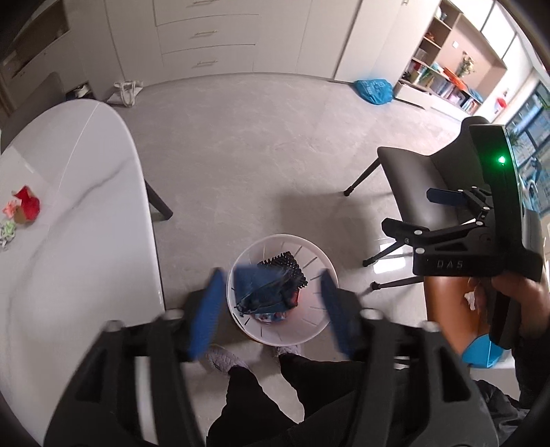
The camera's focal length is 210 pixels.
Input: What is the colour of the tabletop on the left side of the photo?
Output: The tabletop is white.
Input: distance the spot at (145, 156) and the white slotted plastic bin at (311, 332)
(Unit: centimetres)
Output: ~135.4 centimeters.
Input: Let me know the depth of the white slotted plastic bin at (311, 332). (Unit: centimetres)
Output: ~43.7 centimeters.
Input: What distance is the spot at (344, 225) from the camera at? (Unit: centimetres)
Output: ~113.8 centimeters.
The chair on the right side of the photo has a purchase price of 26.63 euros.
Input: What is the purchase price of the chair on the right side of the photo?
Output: The purchase price of the chair is 26.63 euros.
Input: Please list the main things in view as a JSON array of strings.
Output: ["table", "chair", "round basket", "gripper", "hand", "cabinets", "shelves", "blue plastic bag", "shoes"]
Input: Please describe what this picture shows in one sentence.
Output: The picture shows a view down into a room where blurred gripper jaws hold a dark item above a round basket on the floor, with a table to the left and a second black gripper held by a hand to the right.
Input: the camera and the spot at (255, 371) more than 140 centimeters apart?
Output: No.
